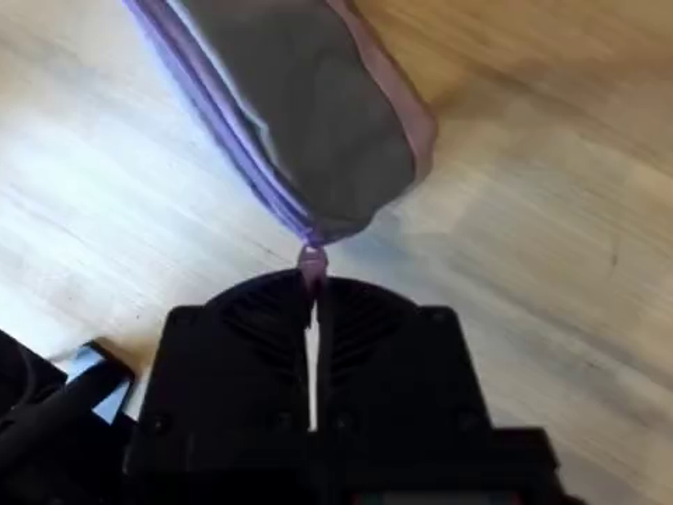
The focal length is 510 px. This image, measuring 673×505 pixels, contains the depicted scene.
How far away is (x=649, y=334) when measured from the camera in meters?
0.271

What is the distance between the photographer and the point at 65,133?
0.323 meters

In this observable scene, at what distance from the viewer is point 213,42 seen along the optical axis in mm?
185

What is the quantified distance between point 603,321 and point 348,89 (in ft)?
0.586

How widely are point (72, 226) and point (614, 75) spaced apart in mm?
330

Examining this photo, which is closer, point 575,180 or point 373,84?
point 373,84

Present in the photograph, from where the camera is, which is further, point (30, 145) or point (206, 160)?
point (30, 145)

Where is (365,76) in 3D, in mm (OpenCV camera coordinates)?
(13, -78, 228)

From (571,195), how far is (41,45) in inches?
12.66

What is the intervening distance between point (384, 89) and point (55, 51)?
213 mm

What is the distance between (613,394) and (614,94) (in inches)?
6.12

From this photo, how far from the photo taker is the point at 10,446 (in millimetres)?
268

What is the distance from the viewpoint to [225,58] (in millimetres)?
186

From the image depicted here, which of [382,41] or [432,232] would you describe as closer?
[382,41]

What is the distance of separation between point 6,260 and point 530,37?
370 mm

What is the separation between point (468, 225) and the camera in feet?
0.908

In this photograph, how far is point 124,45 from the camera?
0.971 feet

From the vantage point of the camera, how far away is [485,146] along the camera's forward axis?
0.264 m

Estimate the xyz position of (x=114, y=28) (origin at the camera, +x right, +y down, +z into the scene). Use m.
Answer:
(-0.132, -0.133, 0.295)

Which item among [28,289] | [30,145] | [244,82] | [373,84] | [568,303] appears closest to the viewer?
[244,82]

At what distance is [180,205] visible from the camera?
31.6cm

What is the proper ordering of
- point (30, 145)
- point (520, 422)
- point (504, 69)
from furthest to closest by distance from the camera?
1. point (30, 145)
2. point (520, 422)
3. point (504, 69)

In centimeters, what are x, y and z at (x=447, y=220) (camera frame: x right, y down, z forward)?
(5.9, -1.7, 27.9)
